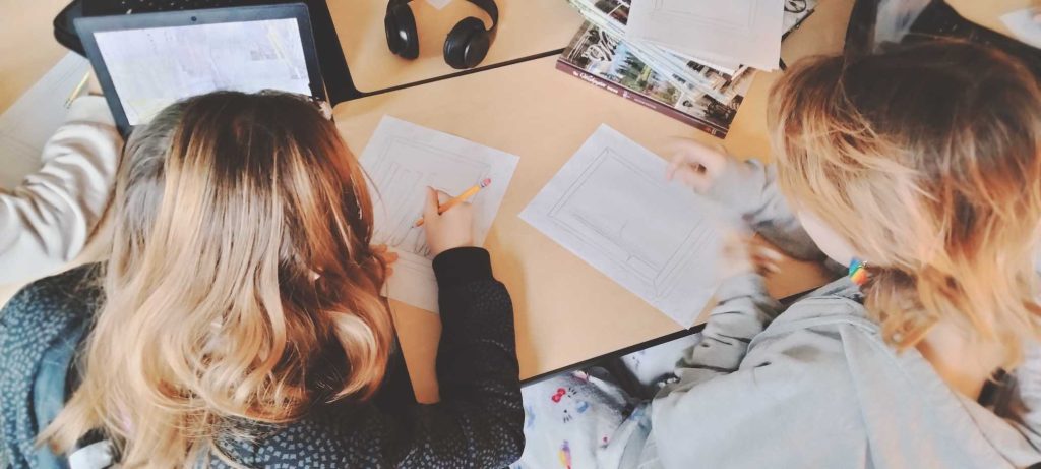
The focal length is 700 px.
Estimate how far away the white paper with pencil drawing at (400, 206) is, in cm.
101.9
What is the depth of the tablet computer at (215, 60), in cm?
95.8
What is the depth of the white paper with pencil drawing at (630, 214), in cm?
99.7
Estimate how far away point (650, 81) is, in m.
1.11
